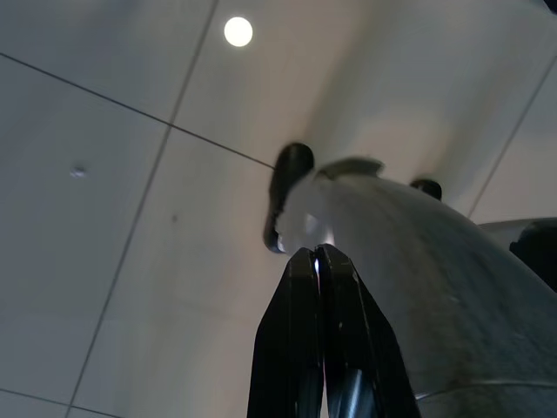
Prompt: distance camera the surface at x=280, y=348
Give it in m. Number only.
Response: 0.070

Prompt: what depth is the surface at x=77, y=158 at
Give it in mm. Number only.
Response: 574

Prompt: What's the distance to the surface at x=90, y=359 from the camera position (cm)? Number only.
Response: 65.2

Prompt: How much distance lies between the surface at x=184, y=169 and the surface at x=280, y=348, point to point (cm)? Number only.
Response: 56.1

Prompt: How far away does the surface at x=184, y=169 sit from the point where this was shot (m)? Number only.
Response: 0.597

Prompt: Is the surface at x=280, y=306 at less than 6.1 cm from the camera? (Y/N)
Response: N

